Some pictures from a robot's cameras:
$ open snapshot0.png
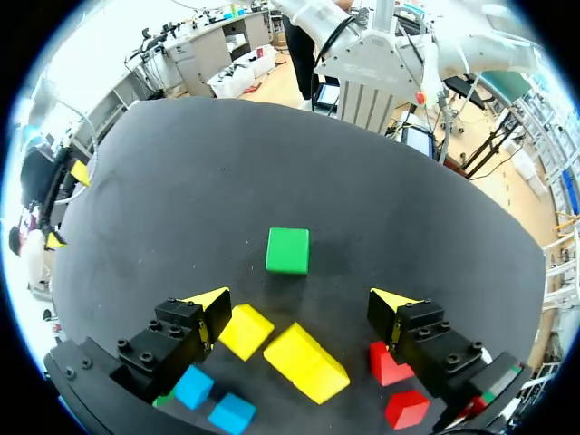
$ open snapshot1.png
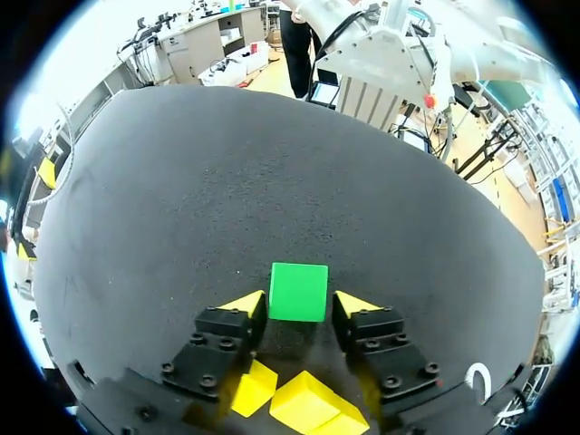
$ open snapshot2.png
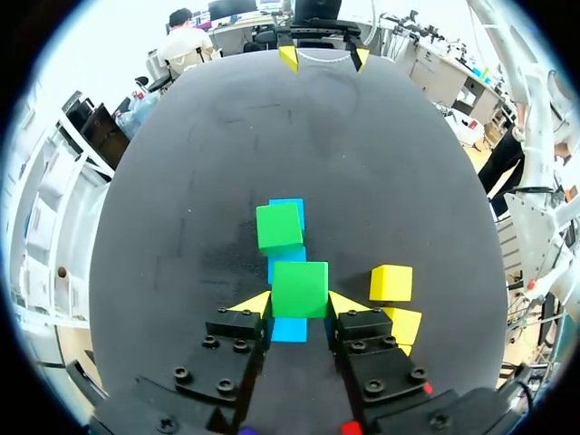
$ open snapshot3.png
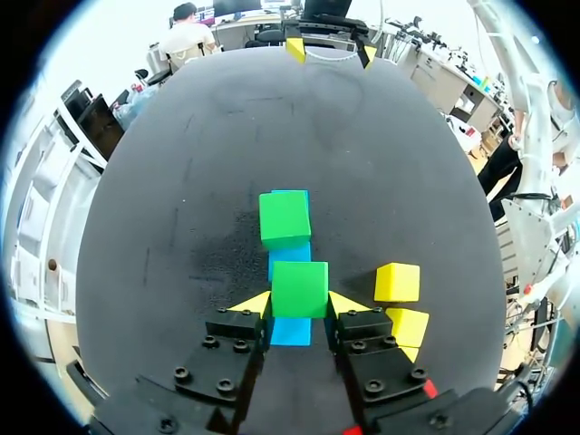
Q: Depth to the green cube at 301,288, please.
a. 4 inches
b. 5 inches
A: a
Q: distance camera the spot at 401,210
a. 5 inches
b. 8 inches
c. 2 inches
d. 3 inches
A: b
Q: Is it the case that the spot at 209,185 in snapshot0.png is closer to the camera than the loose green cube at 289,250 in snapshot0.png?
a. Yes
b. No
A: b
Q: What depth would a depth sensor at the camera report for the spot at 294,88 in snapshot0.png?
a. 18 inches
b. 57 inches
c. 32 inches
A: b
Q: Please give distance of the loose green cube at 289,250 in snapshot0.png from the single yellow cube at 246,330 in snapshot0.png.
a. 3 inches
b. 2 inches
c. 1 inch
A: a
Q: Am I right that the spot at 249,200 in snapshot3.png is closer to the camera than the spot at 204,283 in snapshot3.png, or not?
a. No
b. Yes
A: a
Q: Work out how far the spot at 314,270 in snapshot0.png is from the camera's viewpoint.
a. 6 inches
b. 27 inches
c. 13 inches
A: a
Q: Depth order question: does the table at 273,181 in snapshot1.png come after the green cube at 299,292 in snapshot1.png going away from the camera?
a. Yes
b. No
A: a
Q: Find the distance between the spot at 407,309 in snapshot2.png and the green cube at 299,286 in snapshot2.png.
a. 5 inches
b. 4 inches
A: a
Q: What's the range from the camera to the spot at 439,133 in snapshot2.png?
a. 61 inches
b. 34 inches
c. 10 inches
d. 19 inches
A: c
